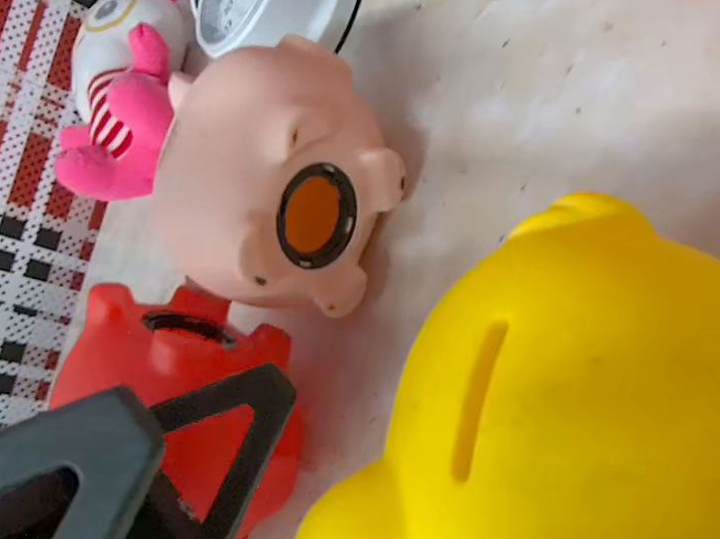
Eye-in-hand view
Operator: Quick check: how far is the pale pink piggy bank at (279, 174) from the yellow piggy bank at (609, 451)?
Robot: 20.7 centimetres.
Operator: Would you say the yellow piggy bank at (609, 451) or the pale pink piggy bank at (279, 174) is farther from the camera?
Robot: The pale pink piggy bank.
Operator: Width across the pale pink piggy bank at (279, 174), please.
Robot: 11.1 centimetres.
